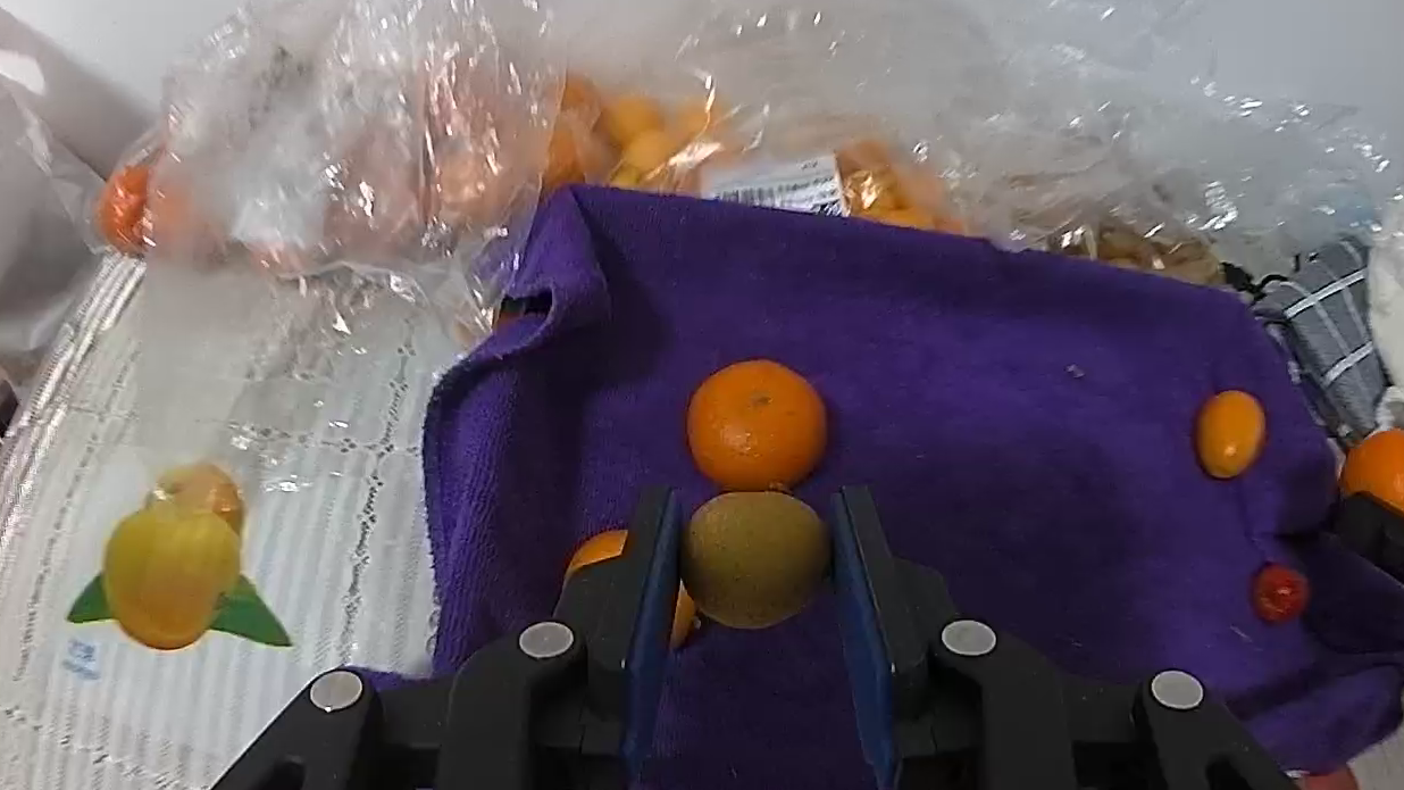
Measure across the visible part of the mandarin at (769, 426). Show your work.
Real size ≈ 4.1 cm
Edge pixels: (686, 426), (827, 426)
Size in pixels = 827 - 686 = 141 px
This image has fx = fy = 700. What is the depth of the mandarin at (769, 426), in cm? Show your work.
Distance = focal length · real size / size in pixels = 700 · 4.1 / 141 = 20.4 cm
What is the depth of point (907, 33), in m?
0.289
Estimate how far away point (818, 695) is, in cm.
16.9
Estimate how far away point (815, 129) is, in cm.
27.9
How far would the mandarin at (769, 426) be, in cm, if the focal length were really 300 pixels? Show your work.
Distance = focal length · real size / size in pixels = 300 · 4.1 / 141 = 8.7 cm
